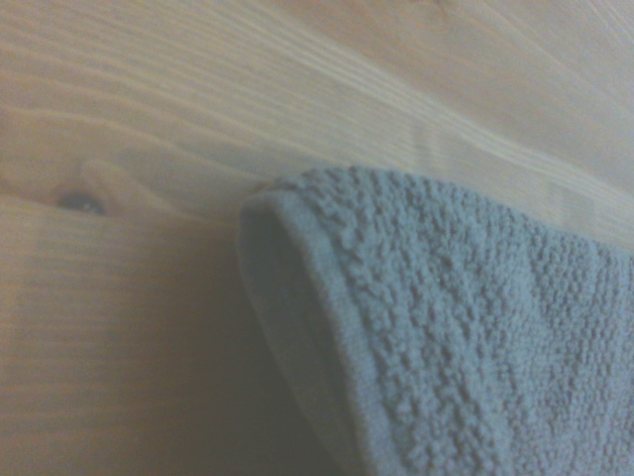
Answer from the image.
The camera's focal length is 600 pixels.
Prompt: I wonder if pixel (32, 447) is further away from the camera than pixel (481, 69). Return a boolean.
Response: False

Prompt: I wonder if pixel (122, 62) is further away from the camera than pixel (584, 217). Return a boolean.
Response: False

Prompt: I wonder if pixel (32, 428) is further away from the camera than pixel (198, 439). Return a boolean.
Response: False

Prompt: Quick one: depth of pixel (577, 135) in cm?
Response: 26.3

